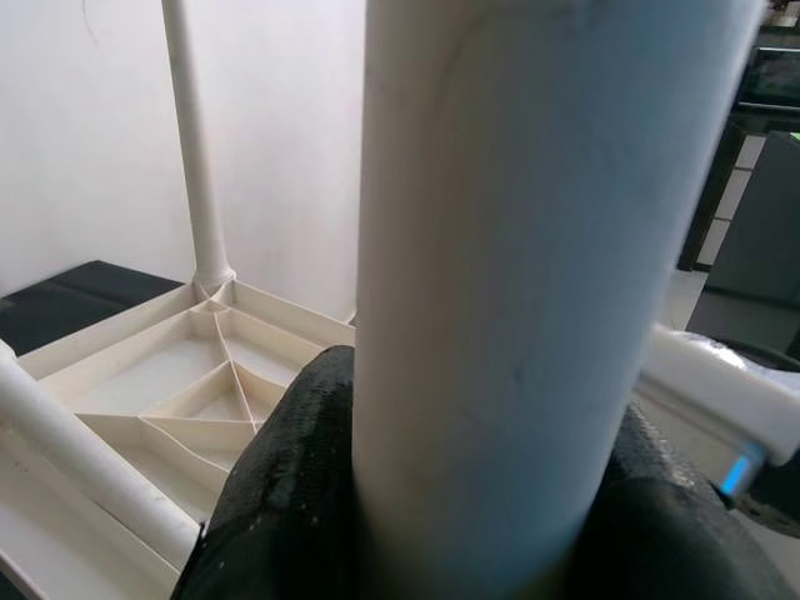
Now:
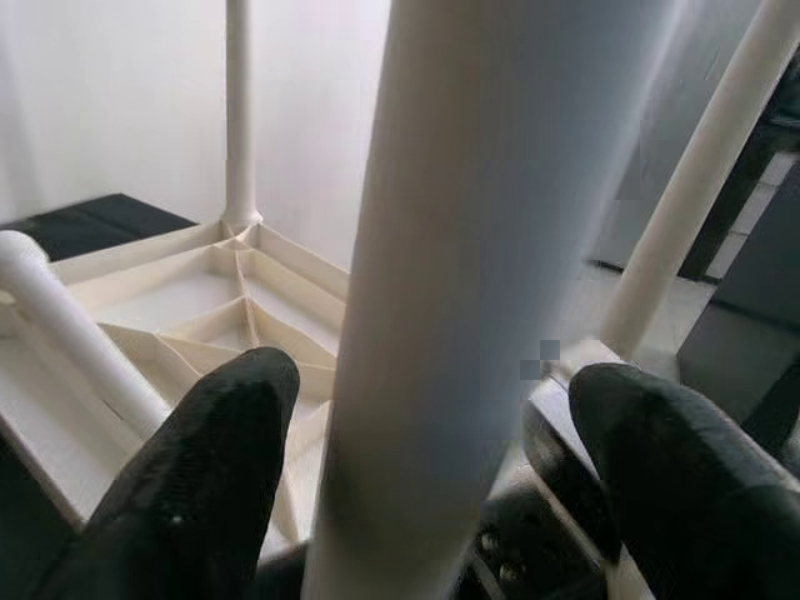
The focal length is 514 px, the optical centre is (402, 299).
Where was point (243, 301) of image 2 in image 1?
[228, 365]
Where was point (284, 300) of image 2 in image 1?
[269, 358]
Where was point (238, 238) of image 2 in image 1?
[213, 298]
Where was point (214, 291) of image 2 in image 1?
[196, 359]
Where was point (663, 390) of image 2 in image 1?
on the gripper
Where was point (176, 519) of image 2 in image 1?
on the gripper
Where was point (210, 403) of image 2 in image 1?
on the gripper
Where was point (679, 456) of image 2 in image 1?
on the gripper
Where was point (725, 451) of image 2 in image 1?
on the gripper
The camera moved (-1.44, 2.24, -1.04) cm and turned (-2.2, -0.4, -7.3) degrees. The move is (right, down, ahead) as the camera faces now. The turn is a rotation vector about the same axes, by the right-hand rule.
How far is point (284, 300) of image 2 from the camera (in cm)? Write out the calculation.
In image 1: (269, 358)
Lens distortion: small
Corrected for the turn = (269, 358) rotated by (2.2, 0.4, 7.3) degrees = (268, 321)
Parallax in y = 321 - 300 = 21 px
Pixels from centre = 321 - 299 = 22 px
Depth = (focal length · move down - pixels from centre · move ahead) / parallax = (514 · 2.24 - 22 · (-1.04)) / 21 = (1151.36 - (-22.88)) / 21 = 1174.24 / 21 = 55.9 cm
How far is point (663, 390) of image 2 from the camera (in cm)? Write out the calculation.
In image 1: it moves with the camera, so can't triangulate
Estimated depth ≈ 8.0 cm
